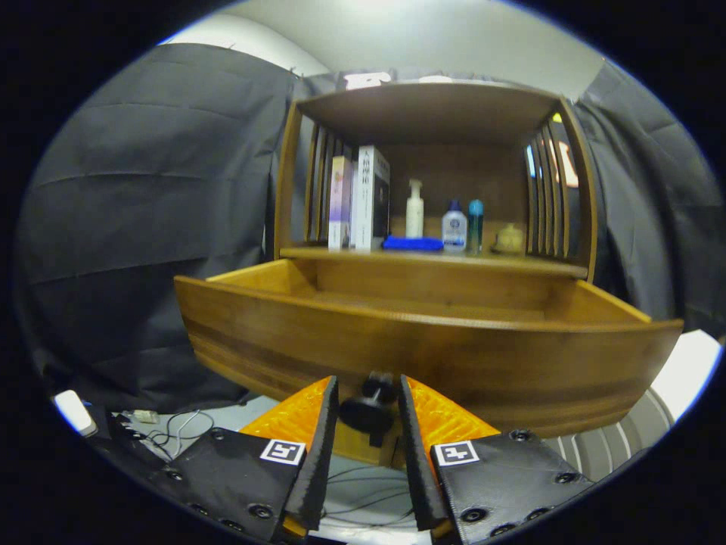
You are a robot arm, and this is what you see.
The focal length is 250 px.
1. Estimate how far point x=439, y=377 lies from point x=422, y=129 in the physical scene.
65.5cm
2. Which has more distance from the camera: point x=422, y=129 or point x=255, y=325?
Point x=422, y=129
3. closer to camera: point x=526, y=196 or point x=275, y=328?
Point x=275, y=328
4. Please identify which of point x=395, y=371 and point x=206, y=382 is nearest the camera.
Point x=395, y=371
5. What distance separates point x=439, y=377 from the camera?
15.1cm
